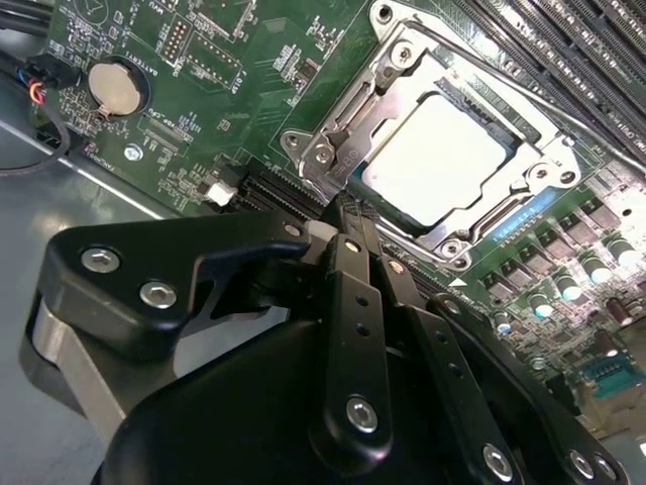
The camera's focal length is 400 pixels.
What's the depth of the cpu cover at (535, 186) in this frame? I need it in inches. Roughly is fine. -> It's about 6 inches away.
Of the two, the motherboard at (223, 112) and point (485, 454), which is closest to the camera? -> I'd say point (485, 454).
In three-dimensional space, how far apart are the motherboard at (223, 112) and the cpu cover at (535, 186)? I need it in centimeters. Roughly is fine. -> About 12 centimeters, straight-line.
